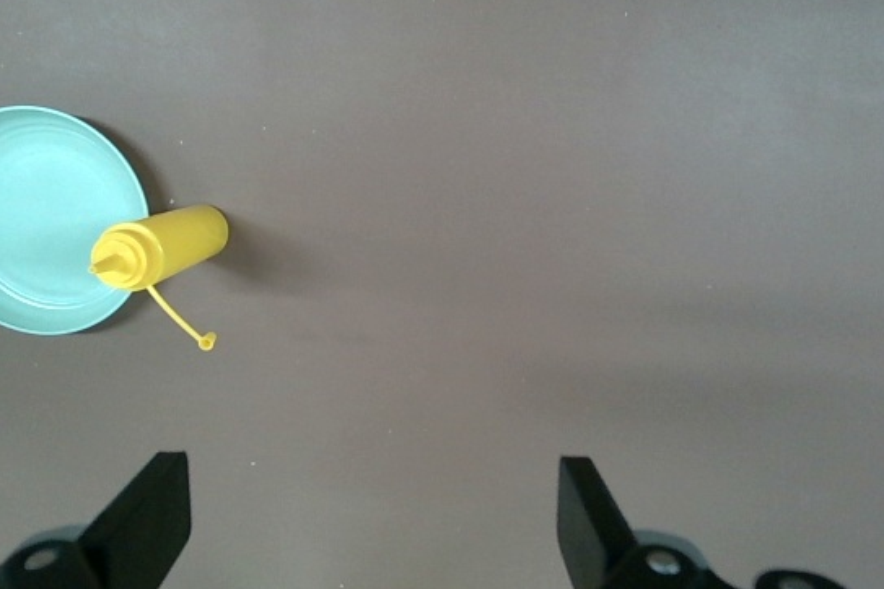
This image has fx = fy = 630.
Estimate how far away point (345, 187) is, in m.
0.543
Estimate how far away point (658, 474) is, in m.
0.577
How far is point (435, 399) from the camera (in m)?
0.572
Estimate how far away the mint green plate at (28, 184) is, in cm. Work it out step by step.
Actual size: about 19.7 cm
Edges: (7, 326), (55, 110)
Size in pixels = sqrt((55 - 7)^2 + (326 - 110)^2) = 221 px
Distance from the camera = focal length * actual size / size in pixels = 630 * 19.7 / 221 = 56.2 cm
